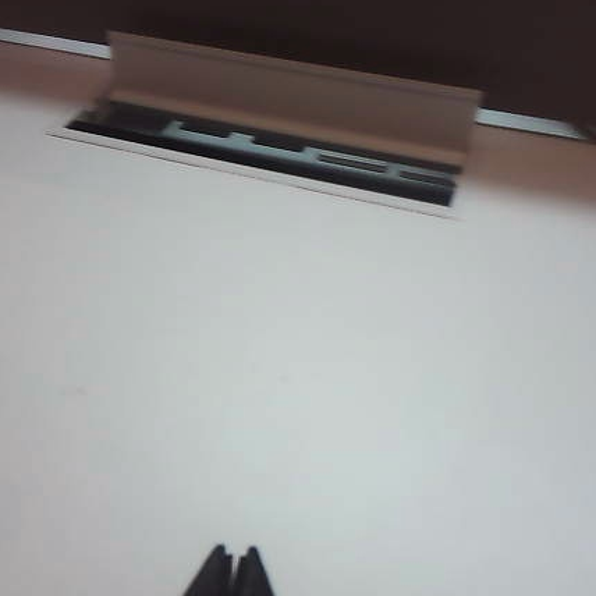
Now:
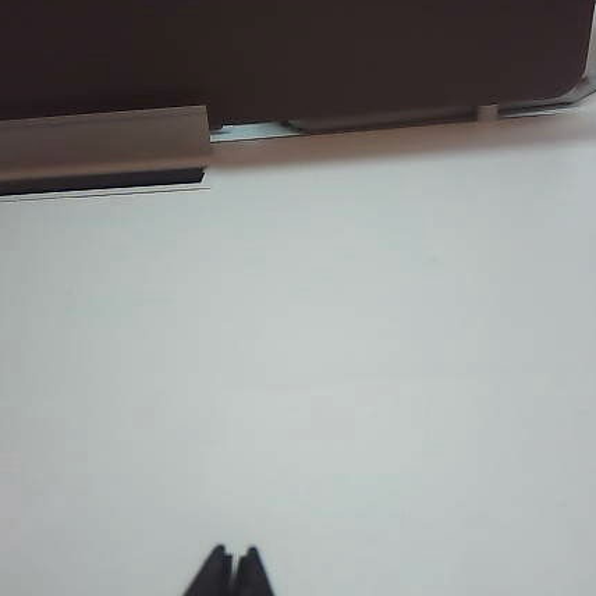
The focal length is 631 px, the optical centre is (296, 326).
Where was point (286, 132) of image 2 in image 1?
[570, 134]
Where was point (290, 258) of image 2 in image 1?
[560, 412]
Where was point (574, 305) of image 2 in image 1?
out of view
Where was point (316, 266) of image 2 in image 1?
[595, 444]
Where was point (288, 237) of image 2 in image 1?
[560, 365]
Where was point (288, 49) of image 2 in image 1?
out of view
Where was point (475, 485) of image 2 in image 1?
out of view
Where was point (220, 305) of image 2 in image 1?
[466, 481]
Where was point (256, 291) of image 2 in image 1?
[514, 470]
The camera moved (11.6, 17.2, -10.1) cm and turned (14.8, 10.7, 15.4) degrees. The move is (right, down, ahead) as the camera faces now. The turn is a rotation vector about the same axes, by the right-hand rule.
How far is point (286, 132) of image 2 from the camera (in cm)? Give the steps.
Same point in image 1: (570, 134)
Lens distortion: small
Without the rotation = (570, 134) rotated by (-14.8, -10.7, -15.4) degrees = (397, 263)
Shift in y = 263 − 132 = 131 px
Pixels from centre = 263 − 326 = -63 px
Depth = (focal length × move down − pixels from centre × move ahead) ÷ shift = (631 × 17.2 − (-63) × (-10.1)) ÷ 131 = (10853.2 − 636.3) ÷ 131 = 10216.9 ÷ 131 = 78.0 cm
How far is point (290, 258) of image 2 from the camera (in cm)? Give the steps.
Same point in image 1: (560, 412)
Lens distortion: small
Without the rotation = (560, 412) rotated by (-14.8, -10.7, -15.4) degrees = (476, 516)
Shift in y = 516 − 258 = 258 px
Pixels from centre = 516 − 326 = 190 px
Depth = (focal length × move down − pixels from centre × move ahead) ÷ shift = (631 × 17.2 − 190 × (-10.1)) ÷ 258 = (10853.2 − (-1919)) ÷ 258 = 12772.2 ÷ 258 = 49.5 cm
